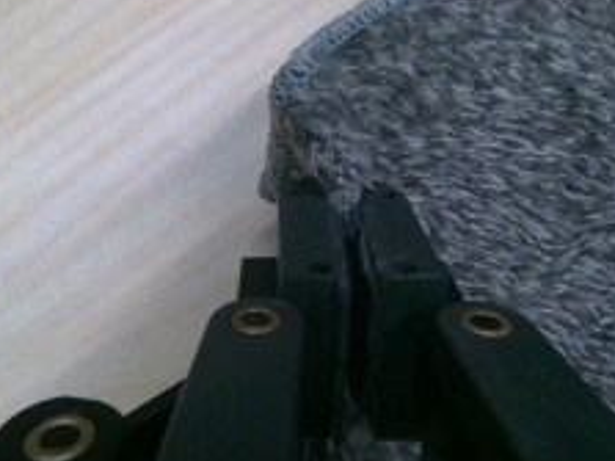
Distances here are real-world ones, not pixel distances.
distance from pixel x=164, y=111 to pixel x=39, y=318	5.3 cm.
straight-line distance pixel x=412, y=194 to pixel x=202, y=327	5.0 cm.
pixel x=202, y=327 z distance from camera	12.1 cm.
